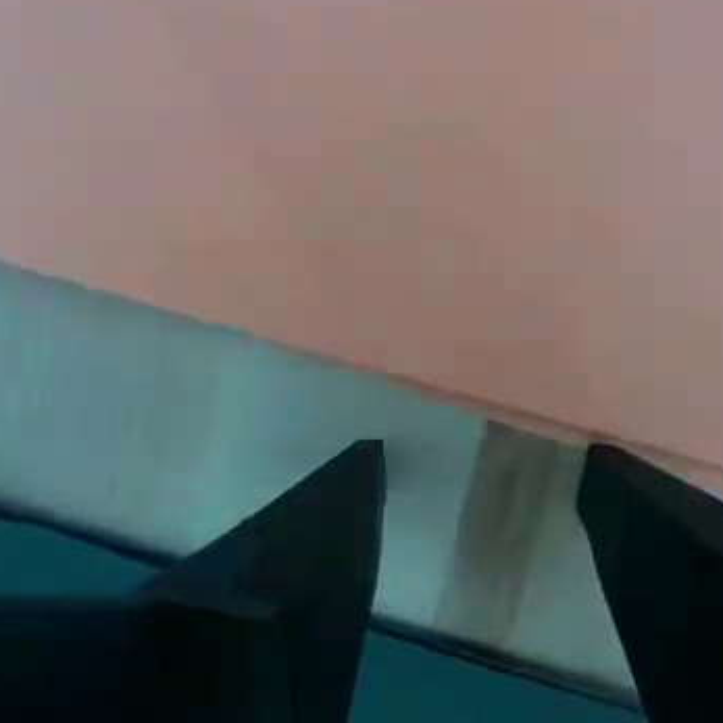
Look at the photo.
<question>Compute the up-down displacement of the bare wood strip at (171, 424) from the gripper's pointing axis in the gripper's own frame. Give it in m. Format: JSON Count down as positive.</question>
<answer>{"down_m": -0.008}</answer>
